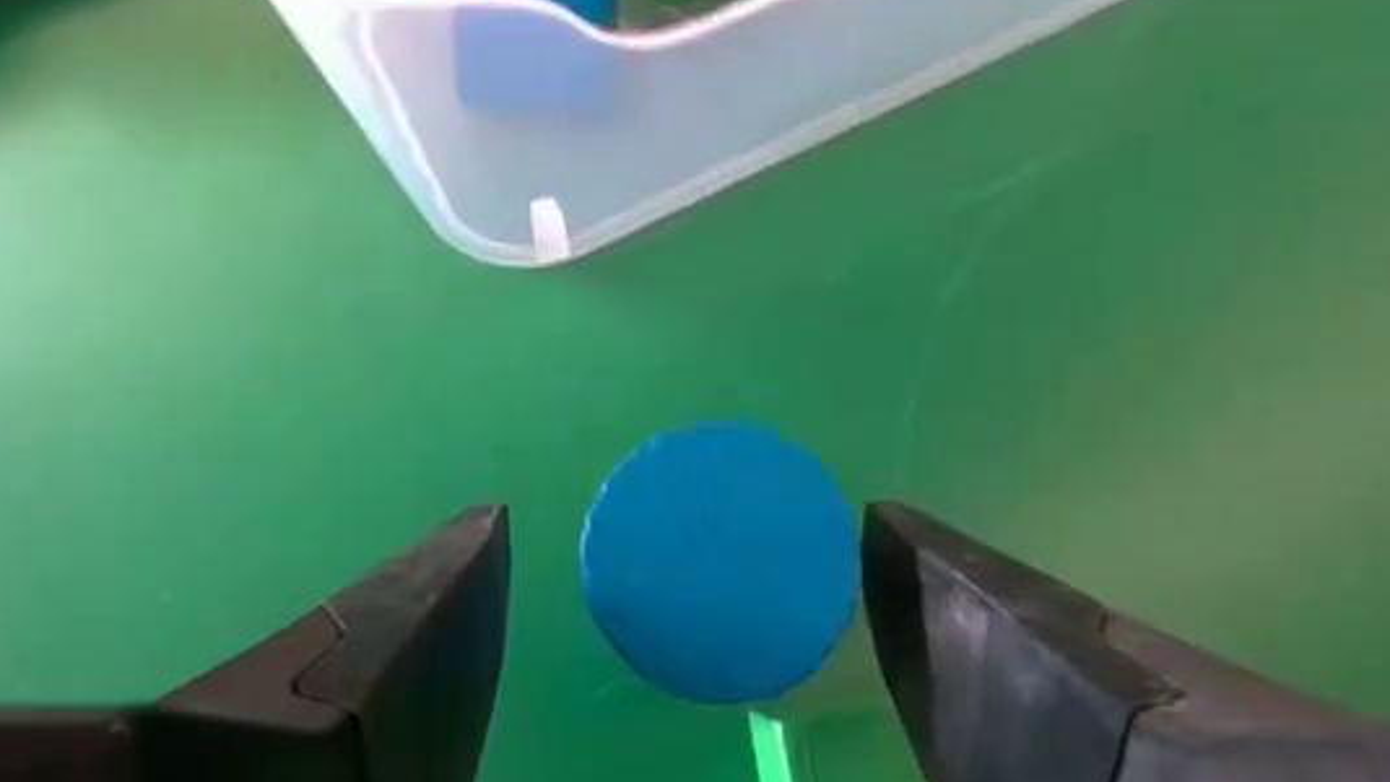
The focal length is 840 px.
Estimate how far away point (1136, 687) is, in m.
0.06
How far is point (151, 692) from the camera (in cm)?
14.2
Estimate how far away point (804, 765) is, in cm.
13.6
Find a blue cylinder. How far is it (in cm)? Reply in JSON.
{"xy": [720, 562], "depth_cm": 9.6}
